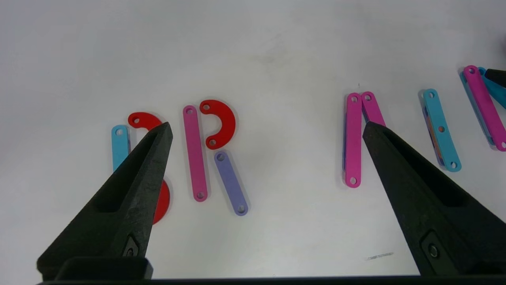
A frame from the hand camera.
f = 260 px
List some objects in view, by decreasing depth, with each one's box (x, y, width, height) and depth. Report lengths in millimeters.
blue plastic strip: [478, 67, 28, 41], 366 mm
pink plastic strip: [463, 65, 43, 87], 353 mm
pink plastic strip: [361, 91, 25, 36], 351 mm
red curved plastic piece: [128, 112, 42, 112], 347 mm
blue plastic strip: [423, 89, 38, 83], 345 mm
red curved plastic piece: [200, 100, 36, 50], 342 mm
pink plastic strip: [183, 105, 25, 97], 340 mm
pink plastic strip: [344, 93, 18, 95], 337 mm
blue plastic strip: [111, 125, 19, 47], 329 mm
blue plastic strip: [214, 151, 34, 65], 328 mm

